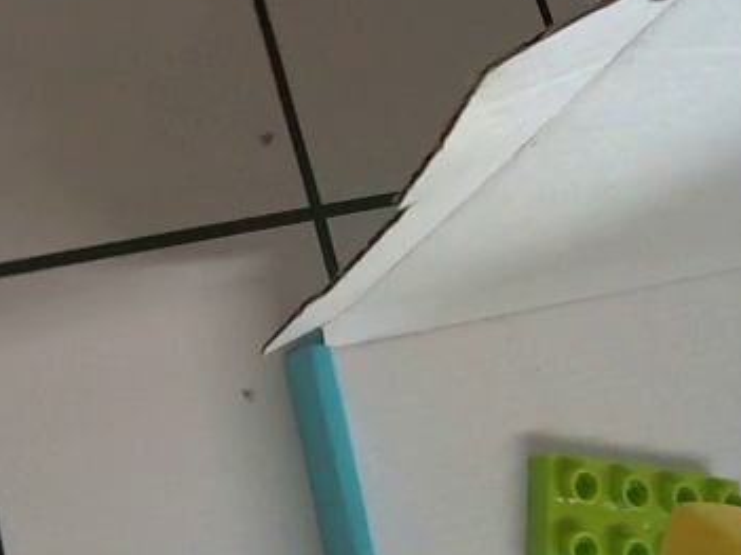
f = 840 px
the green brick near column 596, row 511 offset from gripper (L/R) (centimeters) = right: 8.9
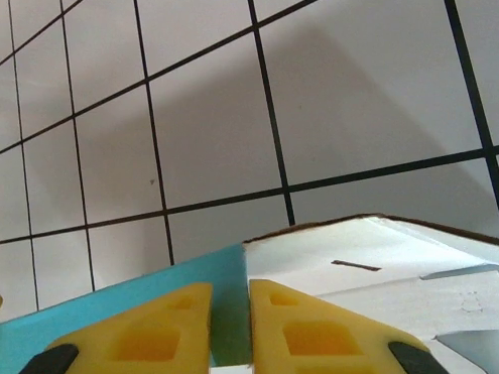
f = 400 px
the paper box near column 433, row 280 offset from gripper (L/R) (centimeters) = right: 9.5
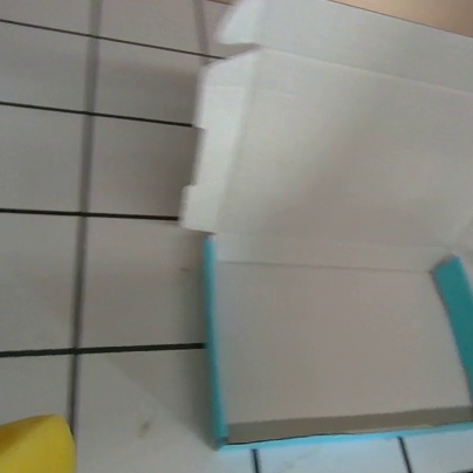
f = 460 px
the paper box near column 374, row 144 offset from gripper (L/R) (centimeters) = right: 4.5
